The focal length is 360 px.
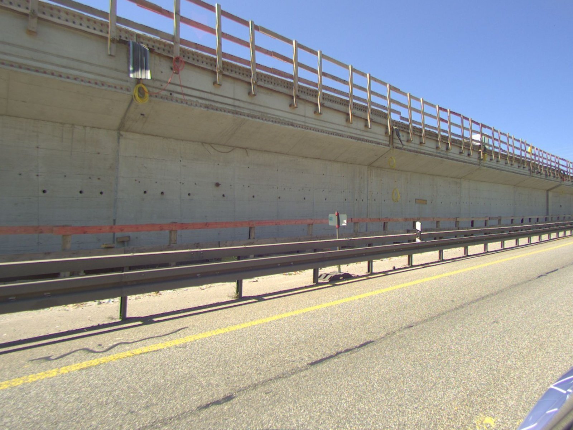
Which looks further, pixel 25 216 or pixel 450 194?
pixel 450 194

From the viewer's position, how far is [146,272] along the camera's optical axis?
7.42m

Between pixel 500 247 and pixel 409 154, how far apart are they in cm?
534

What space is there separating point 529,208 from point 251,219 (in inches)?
1133

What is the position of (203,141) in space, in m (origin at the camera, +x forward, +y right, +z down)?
(10.06, -2.38, -2.02)

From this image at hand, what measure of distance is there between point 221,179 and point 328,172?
4782 millimetres

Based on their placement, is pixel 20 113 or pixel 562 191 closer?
pixel 20 113

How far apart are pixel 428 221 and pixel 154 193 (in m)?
14.7

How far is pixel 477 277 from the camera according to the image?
8.35 meters

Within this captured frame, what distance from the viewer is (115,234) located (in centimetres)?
851

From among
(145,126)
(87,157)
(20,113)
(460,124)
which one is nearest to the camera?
(20,113)

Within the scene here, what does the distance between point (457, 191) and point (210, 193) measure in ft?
54.3

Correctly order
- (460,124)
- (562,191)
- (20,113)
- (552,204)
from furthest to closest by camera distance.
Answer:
(562,191) > (552,204) > (460,124) > (20,113)

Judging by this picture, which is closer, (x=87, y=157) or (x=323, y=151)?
(x=87, y=157)

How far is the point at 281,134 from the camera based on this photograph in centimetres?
1107

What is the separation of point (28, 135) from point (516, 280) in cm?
1088

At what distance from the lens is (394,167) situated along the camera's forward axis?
16.7 metres

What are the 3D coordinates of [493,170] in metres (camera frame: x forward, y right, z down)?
(22.78, 13.01, -2.68)

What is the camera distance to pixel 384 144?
14.2 m

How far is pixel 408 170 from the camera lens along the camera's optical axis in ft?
57.7

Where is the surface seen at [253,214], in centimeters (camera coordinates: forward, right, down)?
(1127, -106, -1)

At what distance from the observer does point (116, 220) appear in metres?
8.49

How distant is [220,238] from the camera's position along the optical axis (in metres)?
10.5
